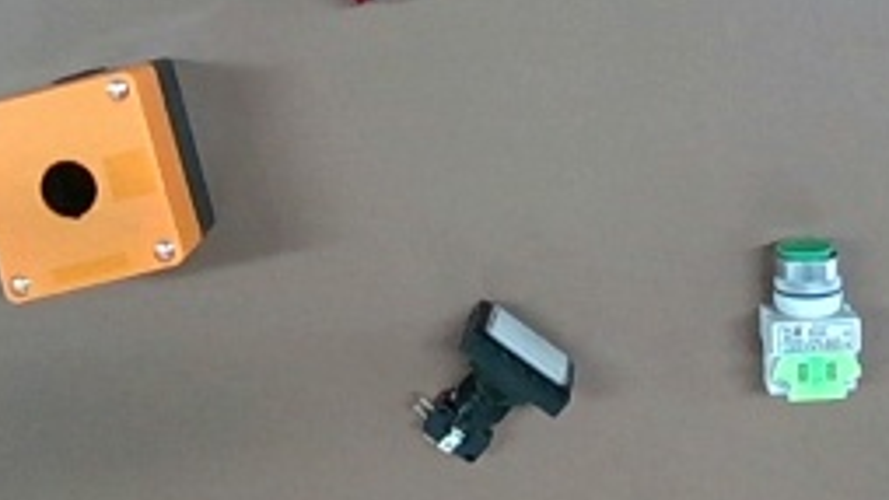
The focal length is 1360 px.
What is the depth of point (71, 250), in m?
0.517
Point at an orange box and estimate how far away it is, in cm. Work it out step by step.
Pixel: (82, 162)
Opposite edges: (59, 80), (115, 279)
Apparent size = sqrt((115 - 59)**2 + (279 - 80)**2) = 207 px
Actual size ~ 7.8 cm
Depth = focal length * actual size / apparent size = 1360 * 7.8 / 207 = 51.2 cm
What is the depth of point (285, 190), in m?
0.578
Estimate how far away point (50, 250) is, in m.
0.517
